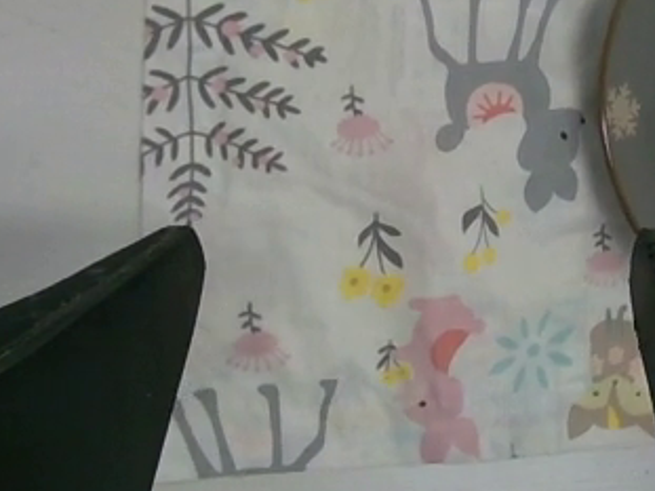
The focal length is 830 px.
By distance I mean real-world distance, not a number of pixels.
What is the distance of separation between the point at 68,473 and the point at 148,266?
0.034 metres

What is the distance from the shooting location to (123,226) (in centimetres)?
34.2

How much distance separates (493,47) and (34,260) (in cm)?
20.8

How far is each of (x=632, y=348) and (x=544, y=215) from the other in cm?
8.0

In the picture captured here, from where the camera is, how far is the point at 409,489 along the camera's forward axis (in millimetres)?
373

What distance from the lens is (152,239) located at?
145mm

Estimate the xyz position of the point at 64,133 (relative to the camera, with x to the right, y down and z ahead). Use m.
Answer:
(-0.102, -0.044, 0.336)

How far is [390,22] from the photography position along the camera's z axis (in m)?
0.346

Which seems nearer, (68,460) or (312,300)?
(68,460)

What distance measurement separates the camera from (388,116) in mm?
349

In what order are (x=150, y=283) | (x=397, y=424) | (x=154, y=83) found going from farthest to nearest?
(x=397, y=424) > (x=154, y=83) > (x=150, y=283)

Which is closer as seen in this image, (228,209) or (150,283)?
(150,283)

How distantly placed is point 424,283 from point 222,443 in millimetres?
106

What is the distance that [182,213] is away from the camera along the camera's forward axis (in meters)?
0.345

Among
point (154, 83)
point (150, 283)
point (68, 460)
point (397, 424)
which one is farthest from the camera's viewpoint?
point (397, 424)

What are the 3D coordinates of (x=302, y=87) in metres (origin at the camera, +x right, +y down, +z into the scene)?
(-0.010, -0.066, 0.344)

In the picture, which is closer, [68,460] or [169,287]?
[68,460]

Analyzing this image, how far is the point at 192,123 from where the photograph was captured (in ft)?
1.124

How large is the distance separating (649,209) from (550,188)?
1.86 inches

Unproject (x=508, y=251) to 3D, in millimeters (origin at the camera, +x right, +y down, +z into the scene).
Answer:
(81, 3, 365)

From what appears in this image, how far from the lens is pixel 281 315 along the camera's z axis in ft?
1.165

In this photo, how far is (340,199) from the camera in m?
0.351
